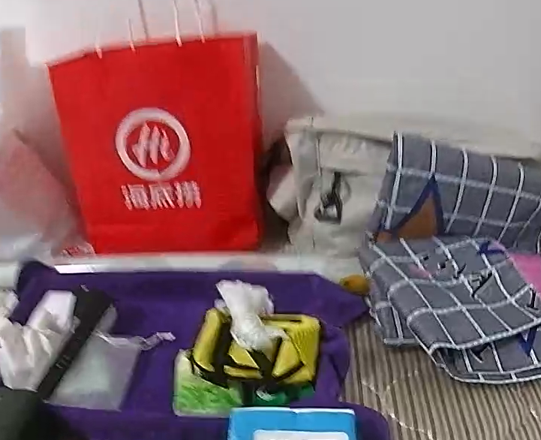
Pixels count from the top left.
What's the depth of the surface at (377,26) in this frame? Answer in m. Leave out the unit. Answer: 0.569
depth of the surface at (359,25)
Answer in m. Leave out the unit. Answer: 0.569
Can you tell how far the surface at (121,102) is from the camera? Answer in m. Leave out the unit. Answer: 0.500
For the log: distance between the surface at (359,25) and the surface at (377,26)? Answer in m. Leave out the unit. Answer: 0.023
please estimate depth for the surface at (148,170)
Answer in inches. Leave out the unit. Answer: 21.1
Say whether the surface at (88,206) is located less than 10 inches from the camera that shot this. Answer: Nope.
